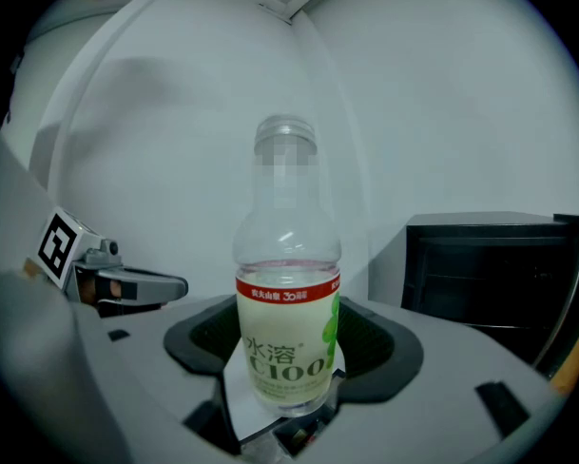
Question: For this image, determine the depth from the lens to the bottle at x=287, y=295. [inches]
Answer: 2.3 in

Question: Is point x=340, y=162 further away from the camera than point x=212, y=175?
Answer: yes

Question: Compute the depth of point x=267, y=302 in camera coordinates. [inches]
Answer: 2.3 in

